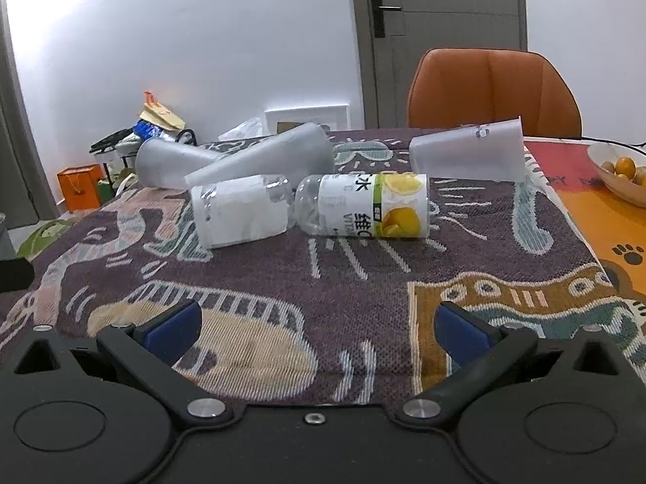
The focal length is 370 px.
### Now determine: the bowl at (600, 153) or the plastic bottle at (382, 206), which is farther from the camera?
The bowl.

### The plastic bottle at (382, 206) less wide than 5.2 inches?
Yes.

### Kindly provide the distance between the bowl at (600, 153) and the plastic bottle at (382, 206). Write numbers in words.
Seventeen inches.

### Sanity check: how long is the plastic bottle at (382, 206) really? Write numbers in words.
Five inches.

